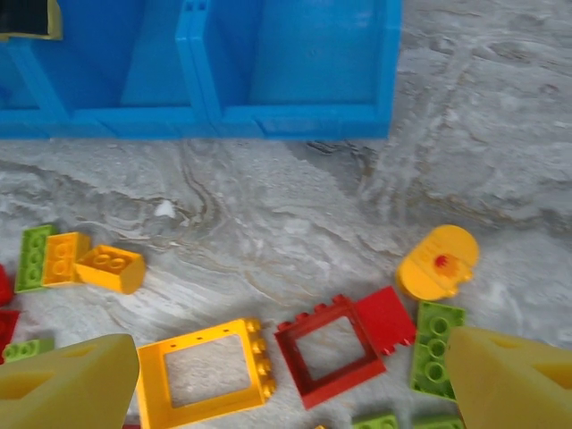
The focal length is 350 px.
[request] What's the depth of the green brick at column 435, row 347 in this frame (mm)? Roughly is fine.
[reply] About 252mm
[request] What's the depth of the flat red plate at column 386, row 317 in this frame (mm)? Roughly is fine.
[reply] About 252mm
[request] What's the depth of the surface at column 80, row 210 in this frame (mm)? Roughly is fine.
[reply] About 361mm
[request] What's the depth of the surface at column 150, row 56 in this frame (mm)? Roughly is fine.
[reply] About 373mm
